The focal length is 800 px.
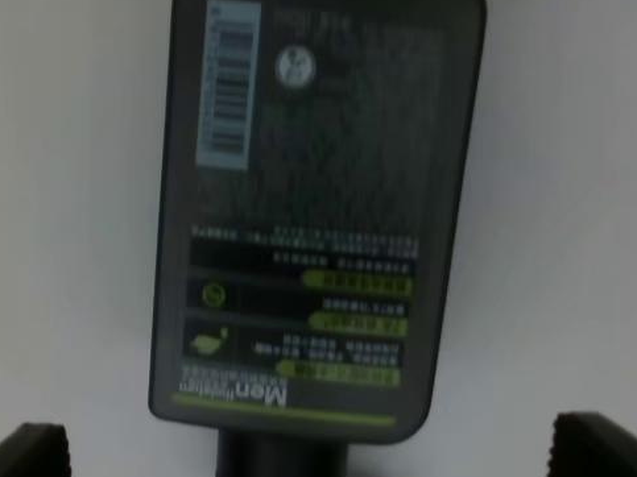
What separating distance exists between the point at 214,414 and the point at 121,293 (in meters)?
0.05

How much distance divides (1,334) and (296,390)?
8.6 cm

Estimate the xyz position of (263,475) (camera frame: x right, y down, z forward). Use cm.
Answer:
(-1.3, 5.6, 18.8)

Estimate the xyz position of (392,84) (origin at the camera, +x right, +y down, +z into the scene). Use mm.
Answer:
(15, -31, 163)

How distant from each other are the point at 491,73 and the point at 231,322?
3.41 inches

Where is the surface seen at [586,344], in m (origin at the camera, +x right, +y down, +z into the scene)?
(0.069, 0.028, 0.211)

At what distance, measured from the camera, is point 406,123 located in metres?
0.17

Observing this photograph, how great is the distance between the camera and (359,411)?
178 millimetres

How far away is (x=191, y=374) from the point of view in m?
0.18

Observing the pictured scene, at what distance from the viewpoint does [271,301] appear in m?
0.17

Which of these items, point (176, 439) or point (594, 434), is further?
point (176, 439)

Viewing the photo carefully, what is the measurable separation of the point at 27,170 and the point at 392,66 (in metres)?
0.10

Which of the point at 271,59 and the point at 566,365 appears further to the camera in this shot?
the point at 566,365

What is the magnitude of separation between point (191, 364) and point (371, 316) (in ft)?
0.13

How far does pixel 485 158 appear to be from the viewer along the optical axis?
200mm

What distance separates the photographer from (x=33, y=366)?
0.21 meters

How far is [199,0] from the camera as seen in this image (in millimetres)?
161

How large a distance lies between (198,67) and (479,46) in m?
0.06

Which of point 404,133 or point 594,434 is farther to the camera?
point 404,133

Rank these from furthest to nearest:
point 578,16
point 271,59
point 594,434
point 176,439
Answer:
point 176,439, point 578,16, point 271,59, point 594,434

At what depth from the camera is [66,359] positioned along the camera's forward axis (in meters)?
0.21

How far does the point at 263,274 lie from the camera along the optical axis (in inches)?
6.73

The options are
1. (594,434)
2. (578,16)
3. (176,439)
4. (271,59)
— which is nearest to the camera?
(594,434)
